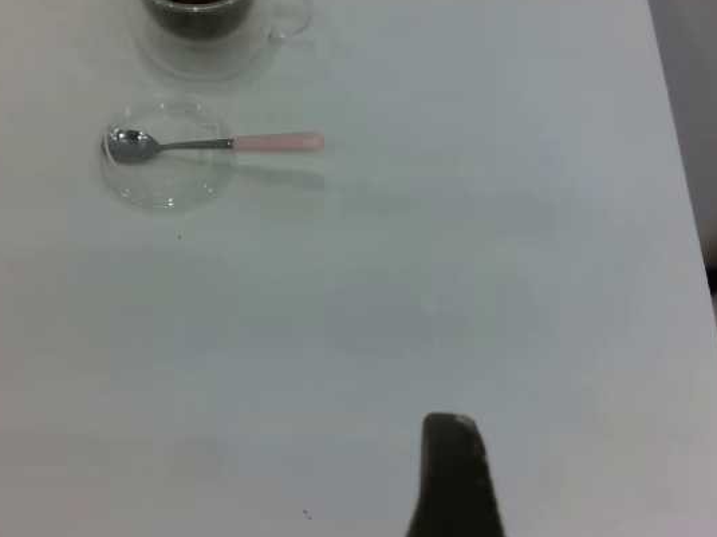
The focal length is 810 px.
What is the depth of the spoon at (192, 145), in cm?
53.5
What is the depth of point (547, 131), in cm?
57.1
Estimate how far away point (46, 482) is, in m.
0.439
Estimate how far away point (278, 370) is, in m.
0.477
